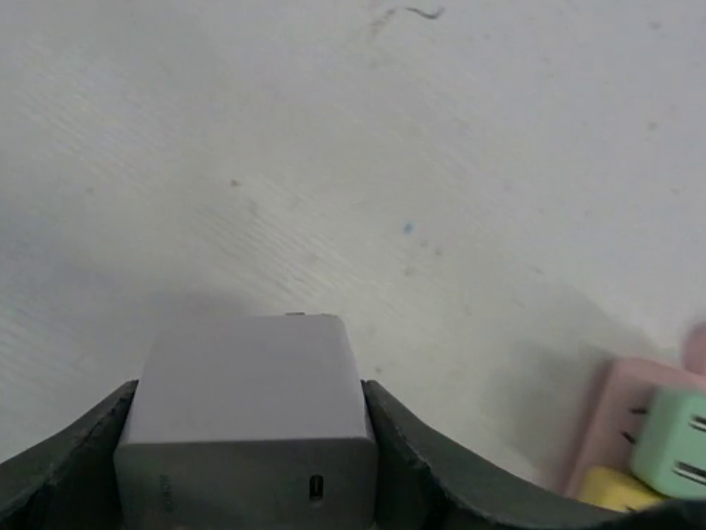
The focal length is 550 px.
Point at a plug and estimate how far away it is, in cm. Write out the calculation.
Location: (246, 440)
Edge pixels: (123, 432), (369, 423)
Size in the image = sqrt((369 - 123)^2 + (432 - 423)^2) = 246 px
Actual size: about 5.0 cm
Depth = focal length * actual size / size in the image = 550 * 5.0 / 246 = 11.2 cm
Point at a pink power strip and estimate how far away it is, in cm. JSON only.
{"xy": [620, 428], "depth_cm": 22.7}
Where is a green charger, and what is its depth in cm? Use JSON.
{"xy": [679, 457], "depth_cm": 19.5}
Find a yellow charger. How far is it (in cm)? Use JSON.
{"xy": [610, 489], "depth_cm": 20.6}
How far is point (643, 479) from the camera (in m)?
0.204
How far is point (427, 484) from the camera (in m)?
0.082
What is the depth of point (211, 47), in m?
0.214
